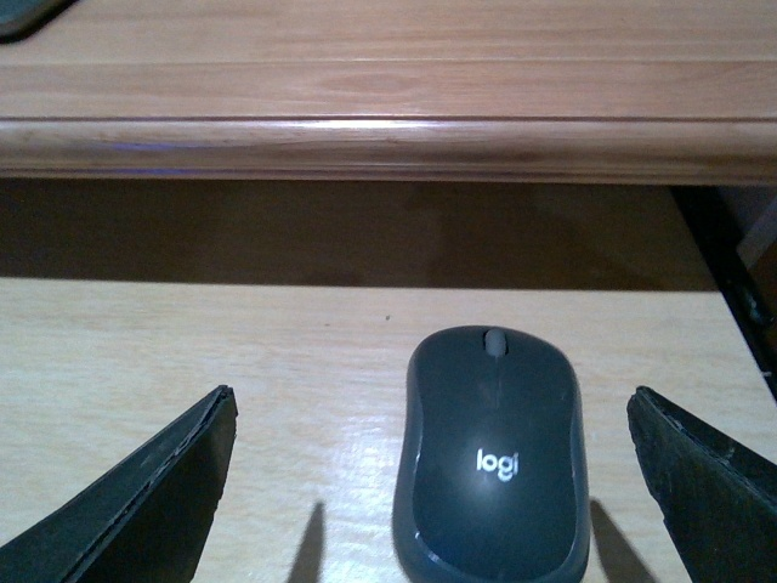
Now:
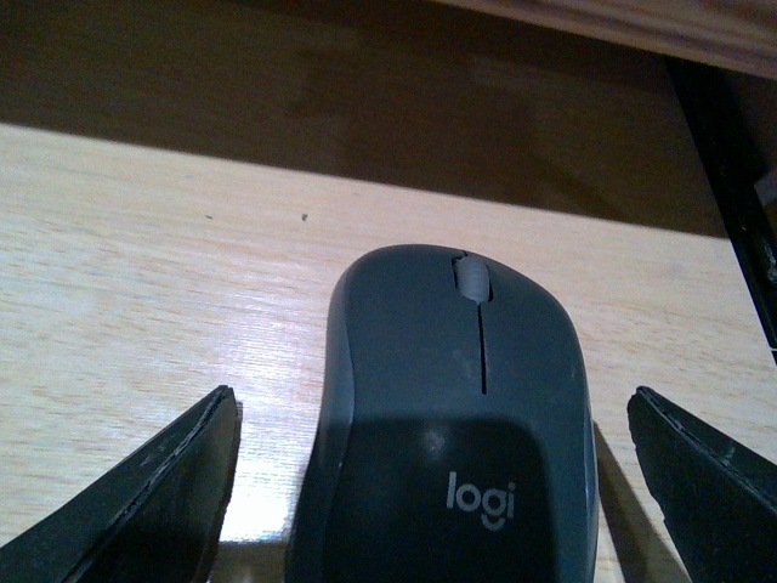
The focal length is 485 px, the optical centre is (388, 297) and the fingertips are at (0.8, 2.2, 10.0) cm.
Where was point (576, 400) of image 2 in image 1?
[565, 411]
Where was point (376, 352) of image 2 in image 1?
[434, 392]
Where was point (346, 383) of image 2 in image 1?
[418, 411]
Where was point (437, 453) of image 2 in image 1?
[473, 443]
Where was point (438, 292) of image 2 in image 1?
[472, 353]
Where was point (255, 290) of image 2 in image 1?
[361, 368]
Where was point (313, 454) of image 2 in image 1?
[402, 458]
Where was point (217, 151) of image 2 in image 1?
[332, 282]
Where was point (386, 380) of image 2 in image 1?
[440, 406]
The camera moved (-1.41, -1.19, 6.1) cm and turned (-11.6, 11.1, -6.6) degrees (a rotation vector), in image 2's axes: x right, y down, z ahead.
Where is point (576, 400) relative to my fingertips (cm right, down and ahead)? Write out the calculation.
Match in image 1: (565, 411)
Lens distortion: small
Without the rotation = (565, 411) rotated by (11.6, -11.1, 6.6) degrees = (453, 321)
Disparity in x = 453 − 576 = -123 px
Pixels from centre = 453 − 388 = 65 px
Depth = (focal length × move right − pixels from centre × move ahead) ÷ disparity = (485 × (-1.41) − 65 × 6.1) ÷ (-123) = (-683.85 − 396.5) ÷ (-123) = -1080.35 ÷ (-123) = 8.8 cm
Right of the camera = (x − centre x) × depth ÷ focal length = (576 − 388) × 8.8 ÷ 485 = 3.4 cm
Down from the camera = (y − centre y) × depth ÷ focal length = (400 − 297) × 8.8 ÷ 485 = 1.9 cm
Offset = (right, down, depth) − fingertips = (3.4, 1.9, 8.8) − (0.8, 2.2, 10.0) = (2.6, -0.3, -1.2) cm
If I closed now, would that point be between the fingertips? maybe
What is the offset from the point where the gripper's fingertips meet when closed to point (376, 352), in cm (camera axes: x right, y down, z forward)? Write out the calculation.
Match in image 1: (434, 392)
Lens distortion: small
Without the rotation = (434, 392) rotated by (11.6, -11.1, 6.6) degrees = (334, 292)
Disparity in y = 292 − 352 = -60 px
Pixels from centre = 292 − 297 = -5 px
Depth = (focal length × move down − pixels from centre × move ahead) ÷ disparity = (485 × (-1.19) − (-5) × 6.1) ÷ (-60) = (-577.15 − (-30.5)) ÷ (-60) = -546.65 ÷ (-60) = 9.1 cm
Right of the camera = (x − centre x) × depth ÷ focal length = (376 − 388) × 9.1 ÷ 485 = -0.2 cm
Down from the camera = (y − centre y) × depth ÷ focal length = (352 − 297) × 9.1 ÷ 485 = 1.0 cm
Offset = (right, down, depth) − fingertips = (-0.2, 1.0, 9.1) − (0.8, 2.2, 10.0) = (-1.0, -1.2, -0.9) cm
If I closed now, would that point be between the fingertips? maybe
